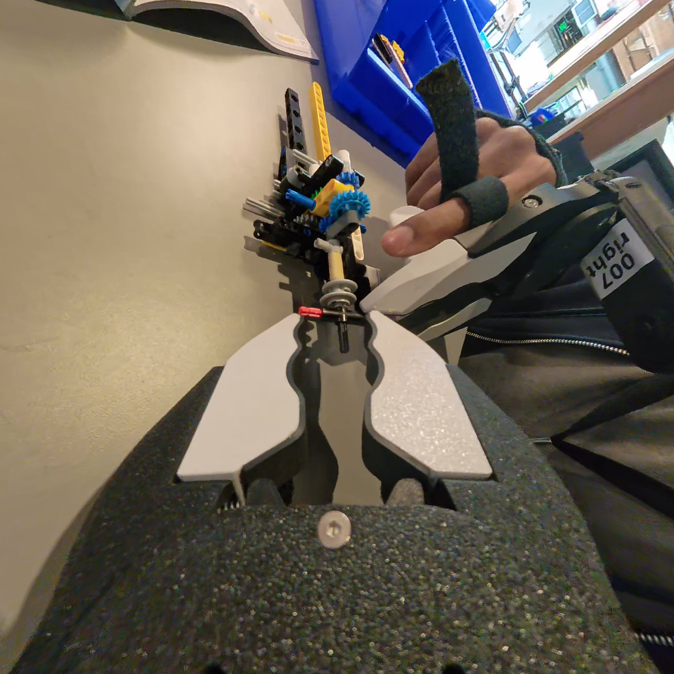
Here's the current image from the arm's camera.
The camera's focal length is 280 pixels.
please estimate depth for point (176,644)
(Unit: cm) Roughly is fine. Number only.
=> 4
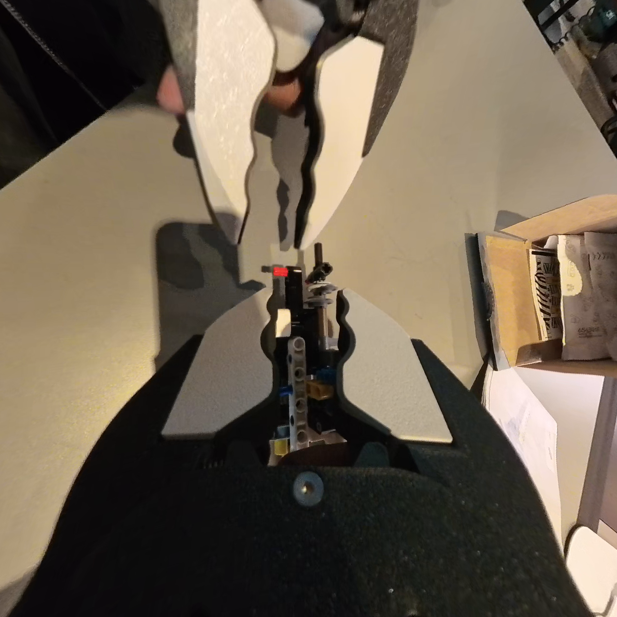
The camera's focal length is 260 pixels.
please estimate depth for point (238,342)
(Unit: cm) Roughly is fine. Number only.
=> 9
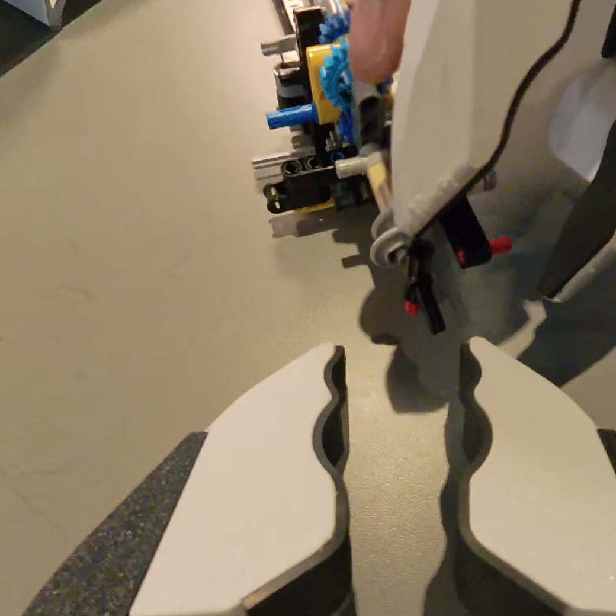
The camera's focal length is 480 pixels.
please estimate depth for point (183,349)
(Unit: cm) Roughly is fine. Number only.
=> 17
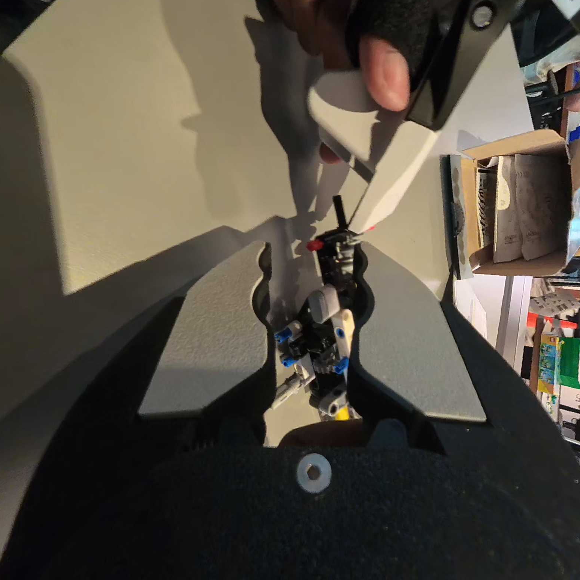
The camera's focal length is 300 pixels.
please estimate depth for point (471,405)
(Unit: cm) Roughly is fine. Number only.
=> 6
